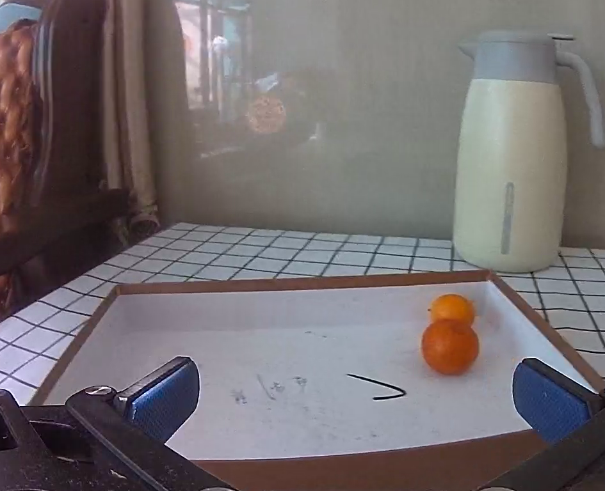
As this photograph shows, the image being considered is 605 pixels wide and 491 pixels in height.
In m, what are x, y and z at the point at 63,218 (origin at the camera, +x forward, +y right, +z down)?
(0.595, -0.326, -0.036)

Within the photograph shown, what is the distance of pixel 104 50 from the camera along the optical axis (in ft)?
2.260

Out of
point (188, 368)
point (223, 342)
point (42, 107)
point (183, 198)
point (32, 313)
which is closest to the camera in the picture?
point (188, 368)

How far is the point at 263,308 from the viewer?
40.5 cm

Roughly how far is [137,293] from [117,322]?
32 mm

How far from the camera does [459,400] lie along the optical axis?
11.89 inches

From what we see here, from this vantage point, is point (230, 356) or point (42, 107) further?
point (42, 107)

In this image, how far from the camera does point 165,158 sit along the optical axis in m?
0.780

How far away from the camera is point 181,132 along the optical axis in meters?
0.757

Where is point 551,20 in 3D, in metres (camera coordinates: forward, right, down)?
(0.527, 0.325, -0.306)

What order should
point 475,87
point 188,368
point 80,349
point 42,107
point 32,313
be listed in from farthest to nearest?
1. point 42,107
2. point 475,87
3. point 32,313
4. point 80,349
5. point 188,368

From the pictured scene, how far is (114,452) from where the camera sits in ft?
0.243

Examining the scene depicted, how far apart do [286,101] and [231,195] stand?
6.88 inches

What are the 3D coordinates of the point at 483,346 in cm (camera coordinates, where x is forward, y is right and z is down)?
(36.3, 14.5, 8.2)

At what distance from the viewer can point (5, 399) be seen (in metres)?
0.084

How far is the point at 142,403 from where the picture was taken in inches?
4.07

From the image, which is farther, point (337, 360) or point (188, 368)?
point (337, 360)

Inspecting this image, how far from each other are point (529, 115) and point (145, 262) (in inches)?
19.24

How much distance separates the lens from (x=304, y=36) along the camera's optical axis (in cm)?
64.8

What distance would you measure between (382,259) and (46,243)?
0.434m

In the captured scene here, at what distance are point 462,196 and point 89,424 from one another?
1.674ft

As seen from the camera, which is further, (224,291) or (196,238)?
(196,238)

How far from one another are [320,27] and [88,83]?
372 millimetres
